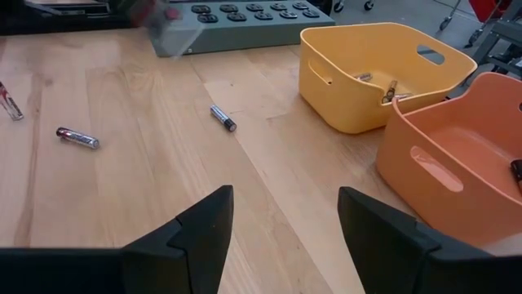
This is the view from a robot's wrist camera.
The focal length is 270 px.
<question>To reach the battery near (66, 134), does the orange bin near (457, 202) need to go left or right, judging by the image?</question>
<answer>left</answer>
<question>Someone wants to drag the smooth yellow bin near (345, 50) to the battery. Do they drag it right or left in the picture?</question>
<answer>left</answer>
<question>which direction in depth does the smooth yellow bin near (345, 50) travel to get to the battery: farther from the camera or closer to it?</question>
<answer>closer</answer>
